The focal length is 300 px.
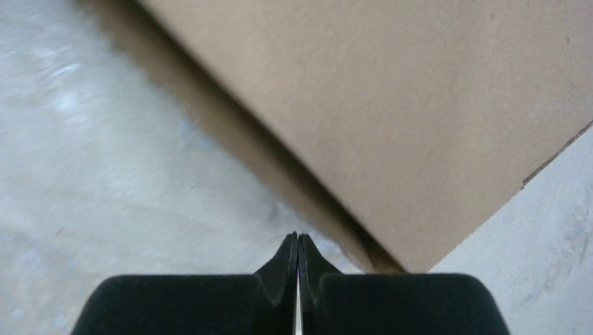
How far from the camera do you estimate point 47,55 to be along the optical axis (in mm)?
118

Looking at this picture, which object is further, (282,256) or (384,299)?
(282,256)

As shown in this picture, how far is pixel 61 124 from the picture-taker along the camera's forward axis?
128mm

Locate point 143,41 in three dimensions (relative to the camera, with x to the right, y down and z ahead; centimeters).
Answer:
(-6.4, -5.3, 12.1)

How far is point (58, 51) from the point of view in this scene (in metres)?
0.119

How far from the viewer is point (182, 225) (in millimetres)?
160

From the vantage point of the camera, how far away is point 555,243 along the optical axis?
25.6 cm

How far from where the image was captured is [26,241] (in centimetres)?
14.2

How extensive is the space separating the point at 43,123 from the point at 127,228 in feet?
0.194

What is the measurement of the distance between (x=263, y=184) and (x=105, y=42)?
3.66 inches

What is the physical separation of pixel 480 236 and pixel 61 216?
26.3 centimetres

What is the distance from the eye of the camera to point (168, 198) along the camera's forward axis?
0.499 feet

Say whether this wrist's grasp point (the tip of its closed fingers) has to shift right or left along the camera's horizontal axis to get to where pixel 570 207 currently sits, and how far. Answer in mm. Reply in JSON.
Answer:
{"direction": "right", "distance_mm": 219}

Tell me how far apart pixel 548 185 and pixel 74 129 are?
11.84 inches

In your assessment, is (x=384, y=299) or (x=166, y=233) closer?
(x=384, y=299)

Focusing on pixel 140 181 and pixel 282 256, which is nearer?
pixel 282 256

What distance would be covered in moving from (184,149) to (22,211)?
7.7 cm

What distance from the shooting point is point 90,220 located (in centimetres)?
14.6

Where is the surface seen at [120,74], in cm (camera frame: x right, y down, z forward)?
(-7.7, -4.1, 12.7)

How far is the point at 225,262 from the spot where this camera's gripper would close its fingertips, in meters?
0.057

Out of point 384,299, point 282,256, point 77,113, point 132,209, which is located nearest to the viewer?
point 384,299

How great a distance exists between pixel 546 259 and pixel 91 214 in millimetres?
340

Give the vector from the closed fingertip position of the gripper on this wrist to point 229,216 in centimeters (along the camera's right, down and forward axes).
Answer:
(-3.8, -0.2, 1.7)

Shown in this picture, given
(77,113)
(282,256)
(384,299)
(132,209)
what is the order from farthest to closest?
(132,209), (77,113), (282,256), (384,299)

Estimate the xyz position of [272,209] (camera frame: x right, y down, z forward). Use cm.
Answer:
(-1.7, 2.1, 17.0)

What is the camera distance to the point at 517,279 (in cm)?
26.1

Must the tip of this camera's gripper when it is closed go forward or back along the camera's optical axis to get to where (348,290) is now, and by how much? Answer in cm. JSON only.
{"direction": "back", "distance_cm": 11.5}
